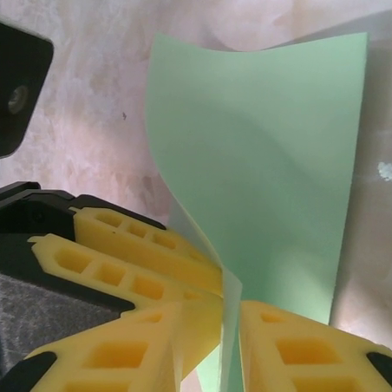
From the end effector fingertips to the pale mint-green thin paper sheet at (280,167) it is 5.4 cm.
